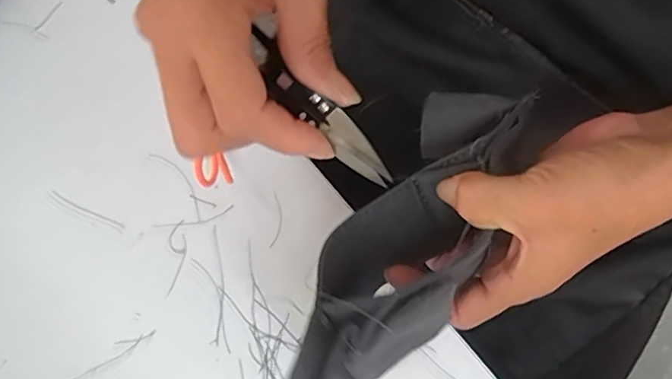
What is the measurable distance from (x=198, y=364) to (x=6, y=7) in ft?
0.857

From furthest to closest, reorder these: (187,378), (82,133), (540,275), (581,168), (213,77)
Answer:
(82,133), (187,378), (540,275), (581,168), (213,77)

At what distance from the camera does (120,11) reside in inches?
14.66

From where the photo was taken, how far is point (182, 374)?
300 mm

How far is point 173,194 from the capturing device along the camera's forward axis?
0.330 metres

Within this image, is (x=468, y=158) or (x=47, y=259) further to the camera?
(x=47, y=259)

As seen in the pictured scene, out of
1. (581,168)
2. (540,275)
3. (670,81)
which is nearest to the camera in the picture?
(581,168)

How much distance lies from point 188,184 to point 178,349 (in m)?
0.095

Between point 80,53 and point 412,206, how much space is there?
0.246 meters

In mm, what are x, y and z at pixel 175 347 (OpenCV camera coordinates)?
(-88, 87, 305)

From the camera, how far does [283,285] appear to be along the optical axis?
0.315 metres

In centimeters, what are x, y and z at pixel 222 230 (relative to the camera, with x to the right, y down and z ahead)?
(-6.6, 2.4, 32.5)

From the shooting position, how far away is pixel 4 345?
306mm

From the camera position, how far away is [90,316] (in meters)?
0.310

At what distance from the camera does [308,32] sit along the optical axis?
0.204m

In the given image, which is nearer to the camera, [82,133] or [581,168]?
[581,168]

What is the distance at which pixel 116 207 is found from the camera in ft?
1.074

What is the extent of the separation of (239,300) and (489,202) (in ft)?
0.537

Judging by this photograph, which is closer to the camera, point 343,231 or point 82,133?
point 343,231

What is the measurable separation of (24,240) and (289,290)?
0.156m

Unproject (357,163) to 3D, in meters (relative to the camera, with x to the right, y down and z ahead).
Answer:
(0.009, -0.010, 0.214)

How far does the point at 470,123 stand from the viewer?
25.5 centimetres

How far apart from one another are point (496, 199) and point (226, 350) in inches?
6.90
